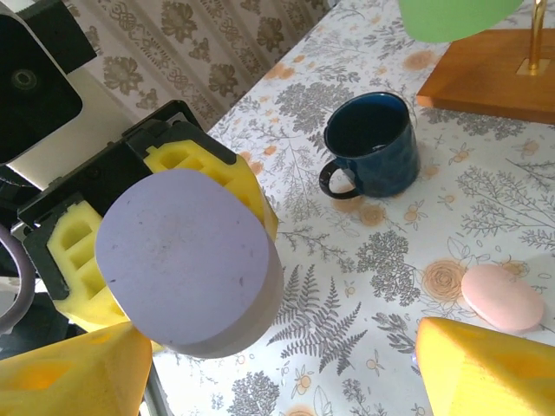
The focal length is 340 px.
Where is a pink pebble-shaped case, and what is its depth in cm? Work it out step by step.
Location: (500, 297)
Edges: (484, 319), (519, 278)
Apparent size = sqrt((519 - 484)^2 + (319 - 278)^2) = 54 px
Actual size: about 4.3 cm
Depth = focal length * actual size / apparent size = 340 * 4.3 / 54 = 27.1 cm
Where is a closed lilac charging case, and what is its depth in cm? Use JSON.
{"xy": [187, 259], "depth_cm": 8.7}
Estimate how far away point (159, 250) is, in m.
0.089
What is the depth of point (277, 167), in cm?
50.9
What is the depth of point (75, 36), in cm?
12.7
